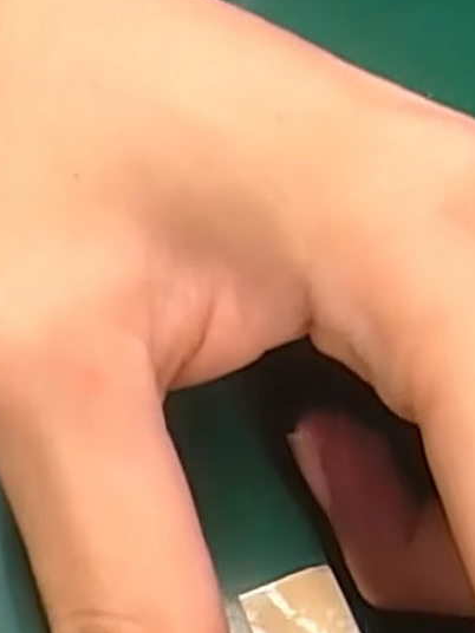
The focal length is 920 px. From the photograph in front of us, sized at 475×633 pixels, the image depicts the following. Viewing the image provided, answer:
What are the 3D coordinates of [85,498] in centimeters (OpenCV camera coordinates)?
(-1.7, 2.1, 10.4)

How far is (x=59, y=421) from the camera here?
0.348 ft

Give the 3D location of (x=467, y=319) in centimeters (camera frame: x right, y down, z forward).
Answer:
(2.3, 0.0, 9.6)

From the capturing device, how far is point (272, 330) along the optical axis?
114 millimetres

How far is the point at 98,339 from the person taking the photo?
11.0 centimetres

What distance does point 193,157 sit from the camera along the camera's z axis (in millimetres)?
113

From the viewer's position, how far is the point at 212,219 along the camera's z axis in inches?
4.35

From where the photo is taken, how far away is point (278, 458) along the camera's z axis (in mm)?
148

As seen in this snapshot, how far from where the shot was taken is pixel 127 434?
0.355ft

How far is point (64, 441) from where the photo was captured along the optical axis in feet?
0.35

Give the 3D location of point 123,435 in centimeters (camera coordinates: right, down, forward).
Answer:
(-1.3, 1.4, 10.8)

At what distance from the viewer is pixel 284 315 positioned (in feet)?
0.37
